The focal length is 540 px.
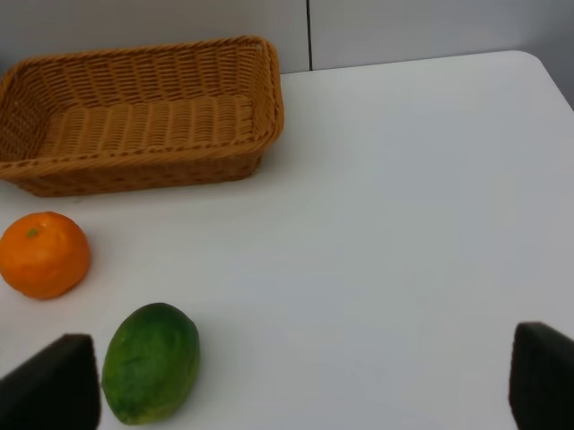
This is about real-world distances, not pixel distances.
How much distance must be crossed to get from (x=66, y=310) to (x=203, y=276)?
11.4 centimetres

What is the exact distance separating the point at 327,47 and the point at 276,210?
23.8cm

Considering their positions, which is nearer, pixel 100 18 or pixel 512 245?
pixel 512 245

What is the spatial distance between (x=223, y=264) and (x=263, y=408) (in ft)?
0.440

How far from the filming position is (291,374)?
40.3 centimetres

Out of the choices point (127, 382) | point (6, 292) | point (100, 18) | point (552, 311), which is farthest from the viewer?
point (100, 18)

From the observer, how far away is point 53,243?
1.455 ft

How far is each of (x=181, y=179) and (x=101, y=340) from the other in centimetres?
17.1

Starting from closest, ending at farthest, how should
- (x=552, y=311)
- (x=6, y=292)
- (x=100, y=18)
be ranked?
(x=552, y=311), (x=6, y=292), (x=100, y=18)

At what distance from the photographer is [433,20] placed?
24.60 inches

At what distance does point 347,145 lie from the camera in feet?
1.872

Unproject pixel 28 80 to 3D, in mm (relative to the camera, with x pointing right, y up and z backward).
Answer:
(-293, 153, -620)

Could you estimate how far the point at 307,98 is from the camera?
2.071ft

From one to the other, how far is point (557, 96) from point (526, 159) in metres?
0.114

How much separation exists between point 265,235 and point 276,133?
93 millimetres

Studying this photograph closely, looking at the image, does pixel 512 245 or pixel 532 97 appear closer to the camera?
pixel 512 245

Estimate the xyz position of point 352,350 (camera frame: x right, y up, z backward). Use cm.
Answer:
(4.8, -10.1, -41.2)

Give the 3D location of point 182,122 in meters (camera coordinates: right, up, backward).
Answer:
(-0.118, 0.104, -0.602)

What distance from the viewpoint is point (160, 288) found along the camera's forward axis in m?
0.463

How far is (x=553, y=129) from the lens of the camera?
22.19 inches

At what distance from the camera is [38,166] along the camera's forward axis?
48.0 cm

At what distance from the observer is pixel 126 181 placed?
525 mm
